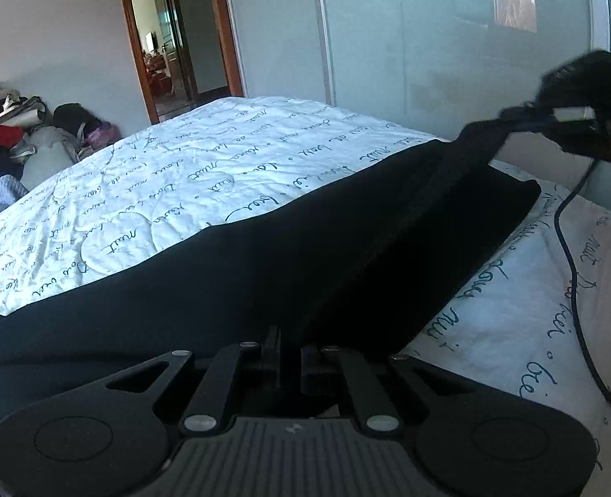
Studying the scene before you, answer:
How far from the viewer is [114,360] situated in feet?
0.51

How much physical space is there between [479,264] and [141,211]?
1.097 ft

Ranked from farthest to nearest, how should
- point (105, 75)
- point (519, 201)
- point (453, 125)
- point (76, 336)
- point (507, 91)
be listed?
point (105, 75)
point (453, 125)
point (507, 91)
point (519, 201)
point (76, 336)

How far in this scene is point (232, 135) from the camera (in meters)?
0.45

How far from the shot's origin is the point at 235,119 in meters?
0.52

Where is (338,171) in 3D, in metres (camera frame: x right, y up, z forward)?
(0.034, 0.079, 0.315)

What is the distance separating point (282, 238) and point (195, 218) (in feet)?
0.38

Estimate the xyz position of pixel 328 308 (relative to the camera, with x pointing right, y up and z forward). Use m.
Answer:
(0.012, -0.032, 0.166)

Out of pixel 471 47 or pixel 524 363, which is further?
pixel 471 47

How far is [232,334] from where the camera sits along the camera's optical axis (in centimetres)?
16.8

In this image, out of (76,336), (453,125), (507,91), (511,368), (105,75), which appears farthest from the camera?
(105,75)

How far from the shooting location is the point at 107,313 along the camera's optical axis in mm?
186

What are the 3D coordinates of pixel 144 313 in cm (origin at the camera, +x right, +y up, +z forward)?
(-10.5, -4.2, 18.4)

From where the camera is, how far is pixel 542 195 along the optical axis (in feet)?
0.86

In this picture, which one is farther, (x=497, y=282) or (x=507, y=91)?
(x=507, y=91)

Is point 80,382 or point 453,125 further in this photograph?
point 453,125

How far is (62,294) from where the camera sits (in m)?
0.21

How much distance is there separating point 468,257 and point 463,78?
51.0 cm

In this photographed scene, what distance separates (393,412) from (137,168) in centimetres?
48.6

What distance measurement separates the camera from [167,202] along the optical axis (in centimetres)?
31.9

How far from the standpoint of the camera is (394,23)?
56.7 centimetres

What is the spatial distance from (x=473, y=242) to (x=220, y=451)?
22.1 cm

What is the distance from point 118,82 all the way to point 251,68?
4.582 feet
